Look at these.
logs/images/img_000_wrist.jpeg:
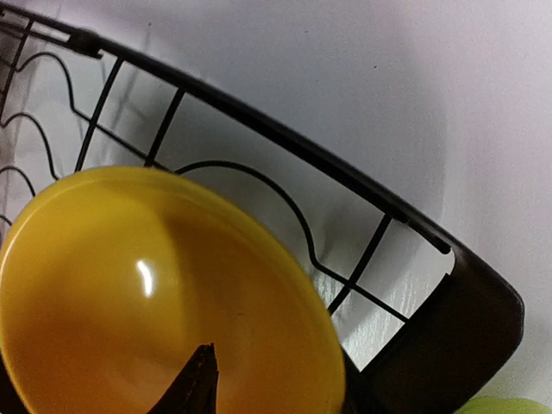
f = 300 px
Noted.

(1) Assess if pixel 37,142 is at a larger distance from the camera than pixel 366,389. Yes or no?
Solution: yes
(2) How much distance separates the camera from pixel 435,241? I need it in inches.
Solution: about 4.7 inches
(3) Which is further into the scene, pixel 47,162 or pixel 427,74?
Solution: pixel 47,162
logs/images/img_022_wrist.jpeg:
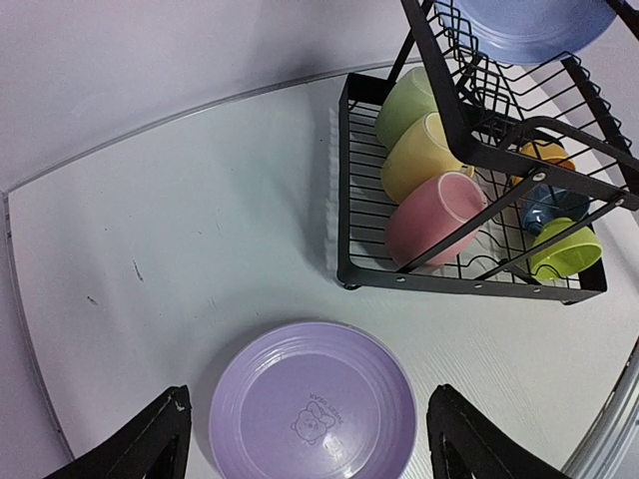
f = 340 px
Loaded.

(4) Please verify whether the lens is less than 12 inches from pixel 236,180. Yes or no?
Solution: no
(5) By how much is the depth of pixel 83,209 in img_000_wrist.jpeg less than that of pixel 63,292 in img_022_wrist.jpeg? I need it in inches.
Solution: 9.0 inches
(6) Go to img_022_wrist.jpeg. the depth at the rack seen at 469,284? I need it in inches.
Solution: about 13.4 inches
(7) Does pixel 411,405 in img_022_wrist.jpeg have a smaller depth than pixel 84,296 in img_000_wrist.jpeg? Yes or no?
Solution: no
